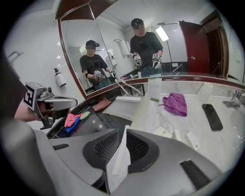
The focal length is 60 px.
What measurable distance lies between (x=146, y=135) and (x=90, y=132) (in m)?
0.354

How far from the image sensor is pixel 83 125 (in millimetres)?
364

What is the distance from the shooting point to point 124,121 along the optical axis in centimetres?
30.3

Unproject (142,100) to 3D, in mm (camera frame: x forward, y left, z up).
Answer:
(341, -121, -8)

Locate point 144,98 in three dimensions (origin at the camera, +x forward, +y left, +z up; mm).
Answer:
(353, -136, 7)

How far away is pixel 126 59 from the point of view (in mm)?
1172

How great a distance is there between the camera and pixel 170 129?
7.14 inches

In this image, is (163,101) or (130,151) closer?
(130,151)

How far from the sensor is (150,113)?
0.293 m

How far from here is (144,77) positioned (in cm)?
39.6

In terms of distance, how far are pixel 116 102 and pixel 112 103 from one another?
3.6cm

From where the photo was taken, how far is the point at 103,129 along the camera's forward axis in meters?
0.295

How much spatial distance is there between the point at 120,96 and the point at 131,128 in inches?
15.03

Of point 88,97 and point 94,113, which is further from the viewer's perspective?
point 88,97

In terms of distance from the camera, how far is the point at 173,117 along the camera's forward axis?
216mm

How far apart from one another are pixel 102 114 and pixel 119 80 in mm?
350

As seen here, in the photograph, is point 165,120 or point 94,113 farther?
point 94,113
